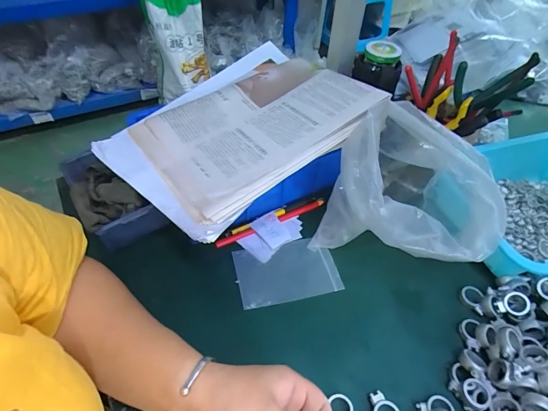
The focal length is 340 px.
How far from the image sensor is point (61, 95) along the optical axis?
200.5 cm

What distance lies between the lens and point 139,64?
7.394 feet

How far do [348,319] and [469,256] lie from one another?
144 mm

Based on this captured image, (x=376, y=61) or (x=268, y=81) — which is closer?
(x=376, y=61)

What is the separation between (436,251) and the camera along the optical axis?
343 mm

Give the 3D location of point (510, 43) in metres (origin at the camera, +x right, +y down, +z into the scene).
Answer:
(0.371, -0.254, 0.525)

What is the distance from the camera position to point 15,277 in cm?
21.3

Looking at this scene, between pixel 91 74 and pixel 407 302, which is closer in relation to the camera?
pixel 407 302

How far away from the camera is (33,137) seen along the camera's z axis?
203.2 cm

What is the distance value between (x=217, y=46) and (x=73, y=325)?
7.306 ft

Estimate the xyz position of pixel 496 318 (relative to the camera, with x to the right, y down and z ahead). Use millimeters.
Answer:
(253, 128, 380)

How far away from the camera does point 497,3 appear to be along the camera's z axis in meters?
0.576

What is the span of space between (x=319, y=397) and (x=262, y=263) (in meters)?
0.182

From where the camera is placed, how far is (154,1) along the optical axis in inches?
85.24

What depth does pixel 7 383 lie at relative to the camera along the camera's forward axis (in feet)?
0.568

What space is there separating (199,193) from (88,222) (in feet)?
0.454

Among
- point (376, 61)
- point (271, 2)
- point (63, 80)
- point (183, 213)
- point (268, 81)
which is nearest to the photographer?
point (183, 213)

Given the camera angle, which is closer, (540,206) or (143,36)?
(540,206)

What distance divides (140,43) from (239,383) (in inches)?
94.64

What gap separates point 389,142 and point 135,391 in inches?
14.11

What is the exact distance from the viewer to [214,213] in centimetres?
33.8

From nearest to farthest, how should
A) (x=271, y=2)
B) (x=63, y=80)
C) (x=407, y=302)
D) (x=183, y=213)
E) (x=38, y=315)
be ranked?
(x=38, y=315), (x=183, y=213), (x=407, y=302), (x=271, y=2), (x=63, y=80)

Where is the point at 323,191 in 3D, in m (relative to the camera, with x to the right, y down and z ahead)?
(0.076, -0.022, 0.514)
